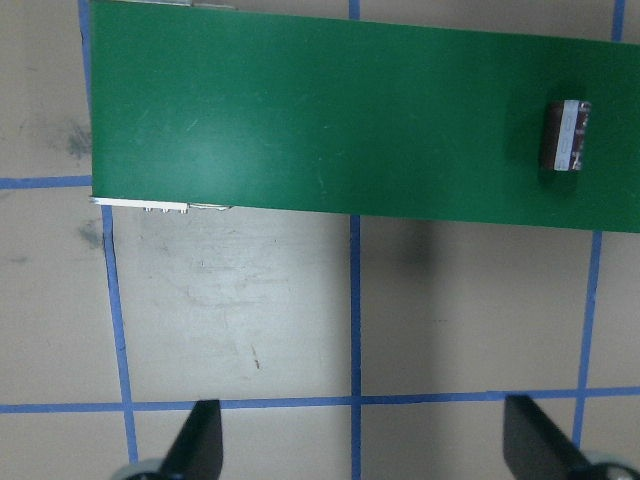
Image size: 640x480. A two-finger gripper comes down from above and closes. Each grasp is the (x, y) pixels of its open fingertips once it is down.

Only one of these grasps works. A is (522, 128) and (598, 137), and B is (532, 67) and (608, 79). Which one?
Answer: A

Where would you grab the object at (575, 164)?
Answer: [[534, 136], [587, 138]]

